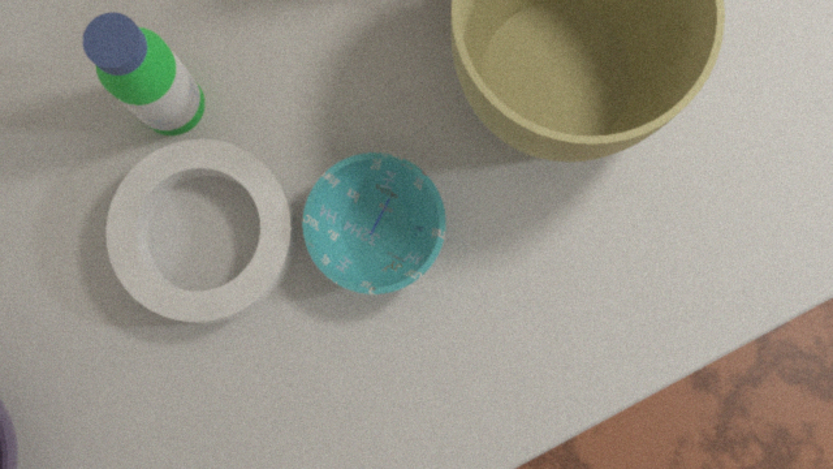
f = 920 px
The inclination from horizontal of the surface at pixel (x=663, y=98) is 79 degrees.
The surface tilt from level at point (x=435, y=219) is 64 degrees.
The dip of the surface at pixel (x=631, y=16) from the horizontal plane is 71 degrees.
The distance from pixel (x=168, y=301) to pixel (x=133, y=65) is 14.8 centimeters.
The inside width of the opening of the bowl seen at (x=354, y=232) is 7.8 centimeters.
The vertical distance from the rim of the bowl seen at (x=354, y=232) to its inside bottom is 2.7 centimeters.
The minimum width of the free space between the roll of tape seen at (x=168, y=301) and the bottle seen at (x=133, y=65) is 1.1 centimeters.
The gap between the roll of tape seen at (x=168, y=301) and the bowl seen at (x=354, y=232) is 0.9 centimeters.
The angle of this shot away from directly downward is 8 degrees.
